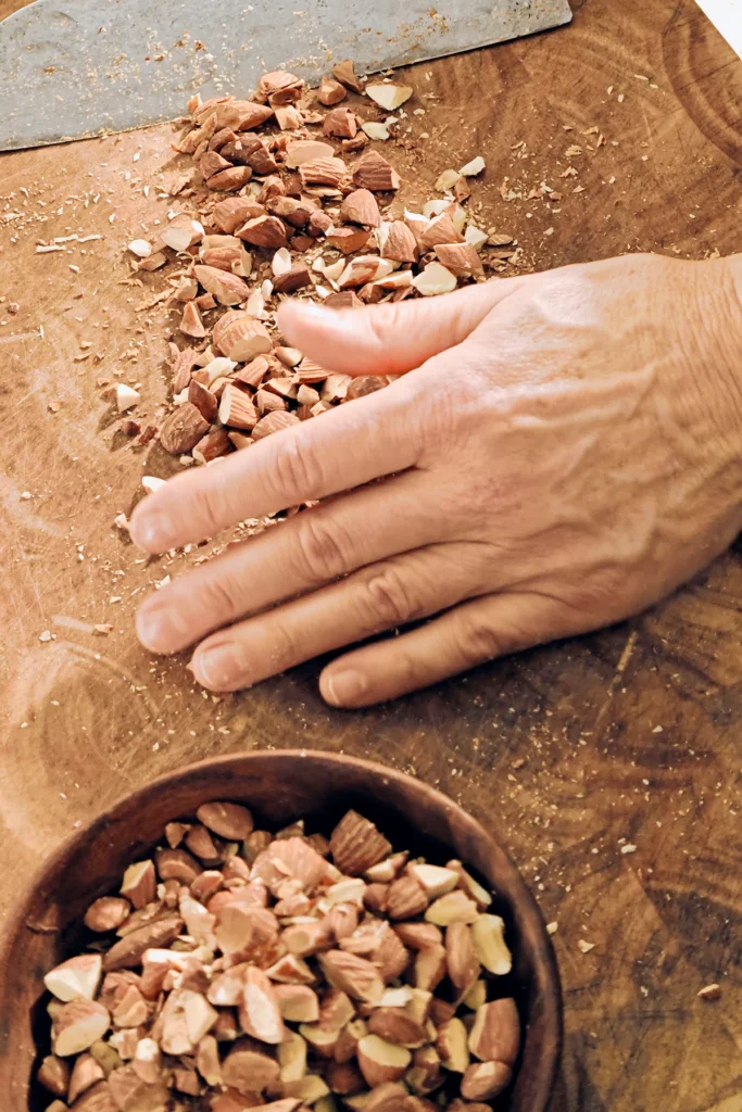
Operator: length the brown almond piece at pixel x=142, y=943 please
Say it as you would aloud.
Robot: two centimetres
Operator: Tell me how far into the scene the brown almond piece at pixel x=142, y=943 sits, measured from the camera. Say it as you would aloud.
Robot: thirty-three centimetres
